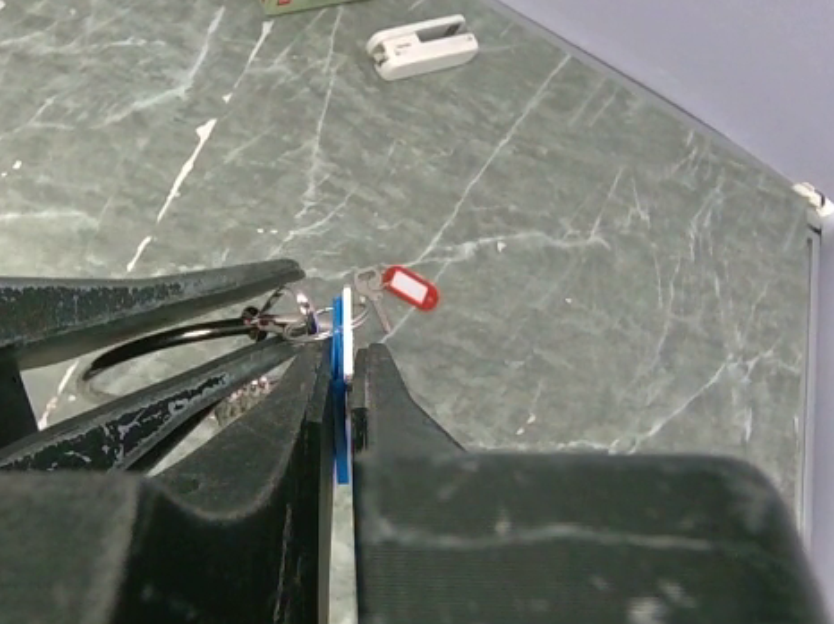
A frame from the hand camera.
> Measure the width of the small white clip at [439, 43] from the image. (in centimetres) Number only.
4.3
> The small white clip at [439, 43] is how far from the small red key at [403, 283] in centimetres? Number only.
22.8
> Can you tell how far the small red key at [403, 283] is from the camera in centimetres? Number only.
55.3
